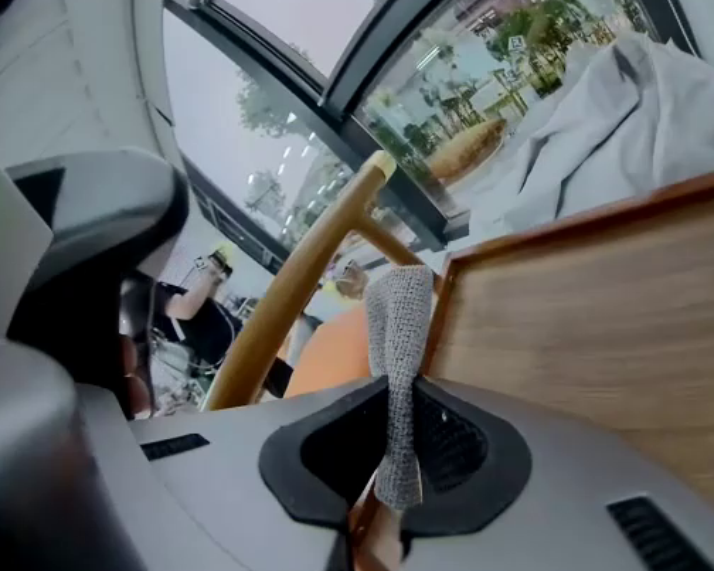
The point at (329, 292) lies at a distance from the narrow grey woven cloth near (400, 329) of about 118 centimetres.
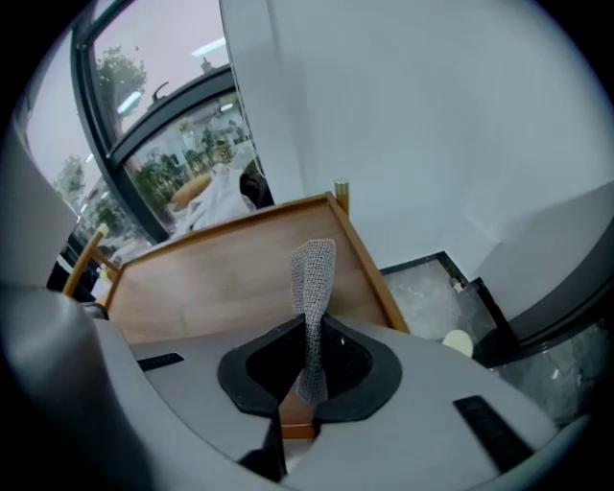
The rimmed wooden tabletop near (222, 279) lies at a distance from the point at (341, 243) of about 17 centimetres.
